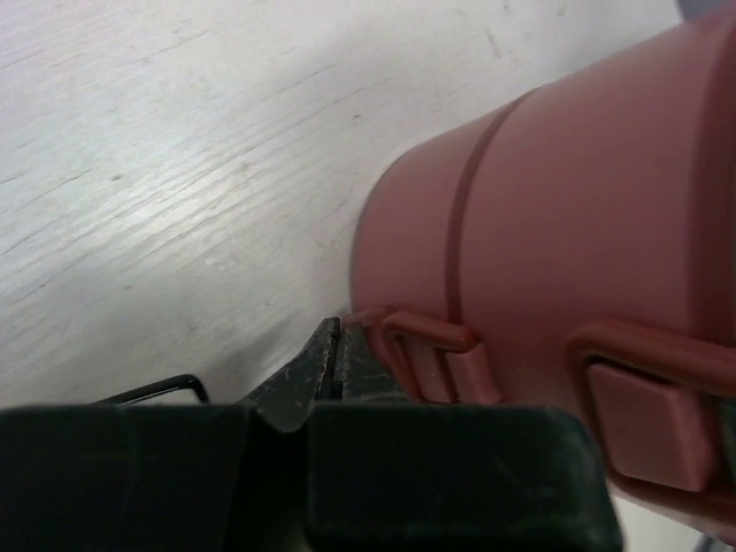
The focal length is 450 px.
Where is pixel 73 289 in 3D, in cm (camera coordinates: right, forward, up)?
(-9.4, 14.7, -0.3)

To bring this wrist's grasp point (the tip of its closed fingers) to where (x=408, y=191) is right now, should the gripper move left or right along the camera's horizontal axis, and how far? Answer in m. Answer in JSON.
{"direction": "right", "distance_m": 0.023}

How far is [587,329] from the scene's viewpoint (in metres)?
0.089

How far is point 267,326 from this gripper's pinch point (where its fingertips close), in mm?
41

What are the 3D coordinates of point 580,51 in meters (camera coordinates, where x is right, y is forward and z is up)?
(0.132, 0.266, 0.137)

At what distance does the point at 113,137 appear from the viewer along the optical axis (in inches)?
6.01

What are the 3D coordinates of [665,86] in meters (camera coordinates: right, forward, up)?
(0.060, 0.088, 0.038)

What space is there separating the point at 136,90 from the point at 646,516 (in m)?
0.372

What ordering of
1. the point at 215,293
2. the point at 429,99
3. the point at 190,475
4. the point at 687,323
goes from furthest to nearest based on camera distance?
the point at 429,99 → the point at 215,293 → the point at 687,323 → the point at 190,475

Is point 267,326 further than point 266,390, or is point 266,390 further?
point 267,326

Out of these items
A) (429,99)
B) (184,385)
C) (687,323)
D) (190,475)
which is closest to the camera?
(190,475)

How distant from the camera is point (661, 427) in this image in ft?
0.264

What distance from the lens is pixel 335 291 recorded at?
19.1cm

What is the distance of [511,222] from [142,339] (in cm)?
12.6

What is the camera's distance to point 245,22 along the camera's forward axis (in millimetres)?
174

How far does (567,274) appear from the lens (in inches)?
3.83

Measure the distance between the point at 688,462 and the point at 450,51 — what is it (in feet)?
0.667

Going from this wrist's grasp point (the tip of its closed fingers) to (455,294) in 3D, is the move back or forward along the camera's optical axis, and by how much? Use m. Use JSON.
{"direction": "back", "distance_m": 0.020}

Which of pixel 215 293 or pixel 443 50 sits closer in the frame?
pixel 215 293

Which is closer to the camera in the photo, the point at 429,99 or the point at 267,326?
the point at 267,326

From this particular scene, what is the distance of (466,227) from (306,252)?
7.7 centimetres

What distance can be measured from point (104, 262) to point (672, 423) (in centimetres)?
16.2

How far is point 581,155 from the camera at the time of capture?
0.099 m

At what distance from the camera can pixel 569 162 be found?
10.2cm

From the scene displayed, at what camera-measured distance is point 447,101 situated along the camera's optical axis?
0.220 metres

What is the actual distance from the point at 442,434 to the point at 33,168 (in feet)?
0.530

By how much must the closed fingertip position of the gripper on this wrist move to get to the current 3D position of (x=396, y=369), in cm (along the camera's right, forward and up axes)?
(1.8, 0.5, -1.4)
